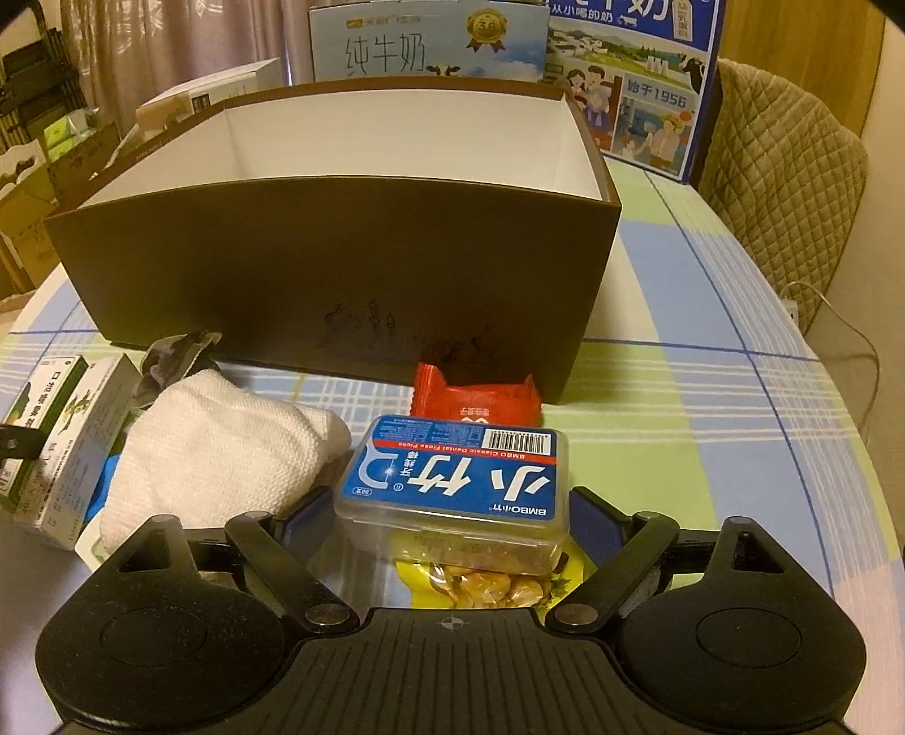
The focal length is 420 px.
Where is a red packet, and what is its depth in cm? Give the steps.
Position in the image: (482, 404)
Edge pixels: (414, 389), (540, 404)
Size in pixels = sqrt((540 - 414)^2 + (404 - 389)^2) = 127 px
Real size ≈ 6.2 cm
Depth = focal length * real size / size in pixels = 420 * 6.2 / 127 = 20.5 cm
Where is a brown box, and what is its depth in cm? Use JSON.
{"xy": [372, 228], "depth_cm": 15.5}
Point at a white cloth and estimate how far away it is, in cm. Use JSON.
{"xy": [215, 450], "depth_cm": 13.3}
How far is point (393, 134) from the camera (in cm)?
33.8
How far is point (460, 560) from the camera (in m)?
0.14
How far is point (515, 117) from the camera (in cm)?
31.0
